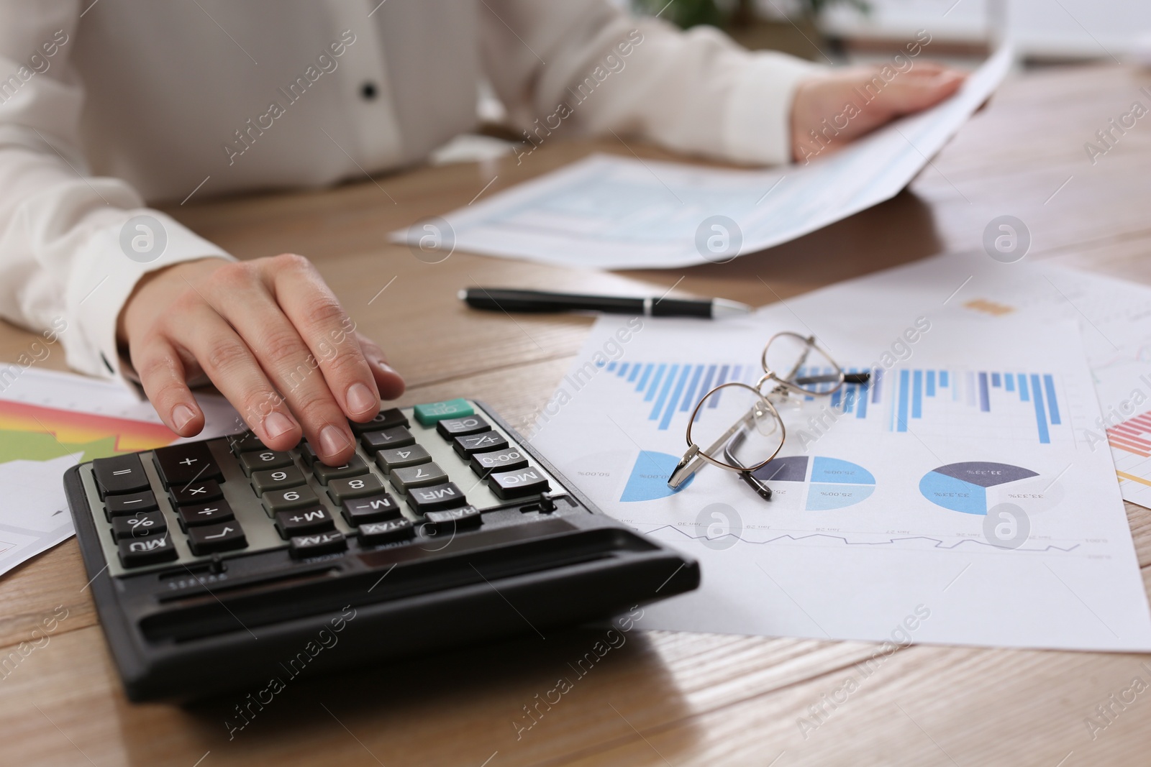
From the camera's viewpoint, is the plus key seen at x=187, y=464 closer in than the black pen?
[a] Yes
[b] No
=> [a] Yes
Compute the depth of the glasses lens seen at x=736, y=427 in camera coordinates.
[a] 272 millimeters
[b] 563 millimeters
[c] 2409 millimeters
[d] 1165 millimeters
=> [b] 563 millimeters
Any idea how far the shirt cuff seen at x=119, y=283 is from the plus key seen at x=187, y=464?
[a] 302 millimeters
[b] 182 millimeters
[c] 502 millimeters
=> [b] 182 millimeters
How far does the black calculator seen at x=345, y=551 lie from the point of view of this shot?
[a] 240 millimeters
[b] 126 millimeters
[c] 460 millimeters
=> [c] 460 millimeters
How far are the black calculator seen at x=345, y=551 and the eyeglasses seen at x=757, y=410 from each other?
[a] 295 millimeters
[b] 187 millimeters
=> [b] 187 millimeters
What distance is there between the glasses lens seen at x=736, y=427 and the black pen seen at x=596, y=304?
[a] 84 millimeters
[b] 159 millimeters
[c] 303 millimeters
[d] 578 millimeters
=> [b] 159 millimeters
depth from camera for the eyeglasses
[a] 888 millimeters
[b] 1374 millimeters
[c] 574 millimeters
=> [c] 574 millimeters
Which object has the greater depth, the spot at x=932, y=596 or the shirt cuff seen at x=119, y=283?
[a] the shirt cuff seen at x=119, y=283
[b] the spot at x=932, y=596
=> [a] the shirt cuff seen at x=119, y=283
